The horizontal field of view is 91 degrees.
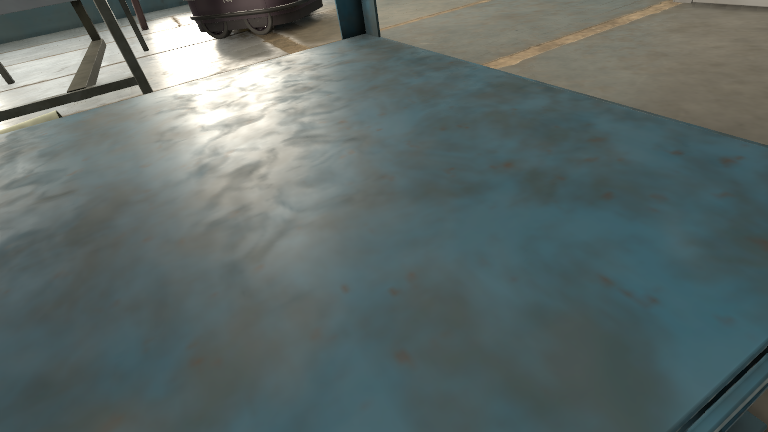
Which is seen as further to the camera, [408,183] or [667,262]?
[408,183]

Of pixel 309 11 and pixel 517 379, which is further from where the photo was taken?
pixel 309 11

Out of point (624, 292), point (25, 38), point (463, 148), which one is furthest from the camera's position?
point (25, 38)

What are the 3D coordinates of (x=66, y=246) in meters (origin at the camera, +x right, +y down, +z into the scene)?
(-0.177, 0.017, 0.211)

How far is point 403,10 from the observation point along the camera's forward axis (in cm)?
168.7

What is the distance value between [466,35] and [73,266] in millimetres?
1258

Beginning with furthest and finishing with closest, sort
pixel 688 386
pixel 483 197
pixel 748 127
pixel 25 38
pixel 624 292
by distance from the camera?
pixel 25 38 > pixel 748 127 > pixel 483 197 > pixel 624 292 > pixel 688 386

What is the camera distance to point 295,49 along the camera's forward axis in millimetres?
1387

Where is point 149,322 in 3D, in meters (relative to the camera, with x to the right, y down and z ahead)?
(-0.098, 0.045, 0.158)

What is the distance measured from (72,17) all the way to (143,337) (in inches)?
153.17

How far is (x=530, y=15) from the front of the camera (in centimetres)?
130.5

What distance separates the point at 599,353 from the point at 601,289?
1.10 inches

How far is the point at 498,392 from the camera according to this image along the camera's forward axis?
0.381ft

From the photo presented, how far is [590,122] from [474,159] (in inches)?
3.29

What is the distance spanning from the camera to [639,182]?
18.7 centimetres

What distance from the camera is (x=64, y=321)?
16.5cm

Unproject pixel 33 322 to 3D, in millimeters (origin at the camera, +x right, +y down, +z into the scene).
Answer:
(-155, 47, 168)

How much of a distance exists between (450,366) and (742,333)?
0.093 metres

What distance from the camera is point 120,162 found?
11.50 inches

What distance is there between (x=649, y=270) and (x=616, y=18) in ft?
4.295

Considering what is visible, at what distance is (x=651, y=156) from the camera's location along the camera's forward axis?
203mm

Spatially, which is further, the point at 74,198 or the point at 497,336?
the point at 74,198

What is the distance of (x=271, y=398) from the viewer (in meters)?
0.125
